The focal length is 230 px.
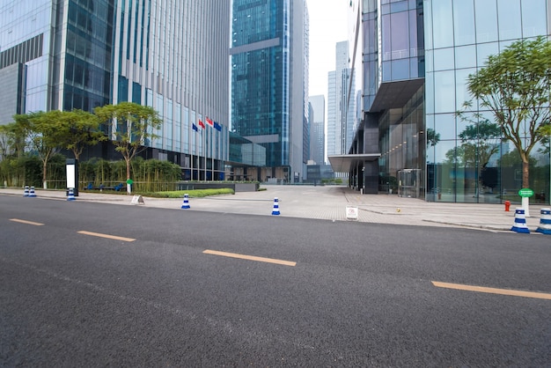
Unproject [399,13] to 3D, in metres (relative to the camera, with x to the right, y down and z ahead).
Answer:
(12.03, -16.56, 22.47)

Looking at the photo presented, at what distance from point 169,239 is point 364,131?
29790 millimetres

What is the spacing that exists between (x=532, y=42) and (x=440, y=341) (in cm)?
1628

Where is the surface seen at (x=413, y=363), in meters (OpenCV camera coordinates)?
(1.21, 1.58, 2.04)

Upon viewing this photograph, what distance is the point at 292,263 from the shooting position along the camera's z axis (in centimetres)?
455

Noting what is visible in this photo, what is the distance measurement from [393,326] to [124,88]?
44058 mm

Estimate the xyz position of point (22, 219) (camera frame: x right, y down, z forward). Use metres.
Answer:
(-9.50, 1.34, 8.67)

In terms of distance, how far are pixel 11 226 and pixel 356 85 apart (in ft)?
125

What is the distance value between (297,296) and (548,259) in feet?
19.5

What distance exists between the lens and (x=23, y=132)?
26.8 m

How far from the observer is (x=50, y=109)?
30.9 m

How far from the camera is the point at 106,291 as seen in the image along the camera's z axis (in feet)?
10.9

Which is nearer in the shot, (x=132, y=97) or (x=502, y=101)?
(x=502, y=101)

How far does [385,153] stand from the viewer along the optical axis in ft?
100

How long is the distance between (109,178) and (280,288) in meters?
27.7

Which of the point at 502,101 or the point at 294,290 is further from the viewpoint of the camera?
the point at 502,101

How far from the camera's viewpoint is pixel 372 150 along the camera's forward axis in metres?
29.8

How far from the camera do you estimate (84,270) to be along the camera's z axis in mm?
4039

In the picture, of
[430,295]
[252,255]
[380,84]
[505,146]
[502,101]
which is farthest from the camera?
[380,84]

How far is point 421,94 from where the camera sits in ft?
72.7

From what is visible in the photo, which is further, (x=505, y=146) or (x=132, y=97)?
(x=132, y=97)

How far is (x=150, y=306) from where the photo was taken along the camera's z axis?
2.95 meters

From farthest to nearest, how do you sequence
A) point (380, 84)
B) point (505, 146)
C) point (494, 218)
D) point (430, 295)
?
point (380, 84) > point (505, 146) > point (494, 218) > point (430, 295)
